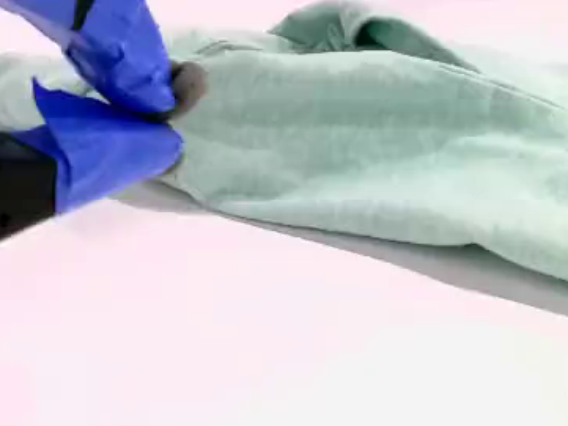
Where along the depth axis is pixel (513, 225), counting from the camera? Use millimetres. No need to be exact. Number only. 122
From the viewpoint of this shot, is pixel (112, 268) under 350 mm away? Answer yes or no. Yes.
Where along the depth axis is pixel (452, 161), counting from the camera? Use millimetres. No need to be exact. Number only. 144
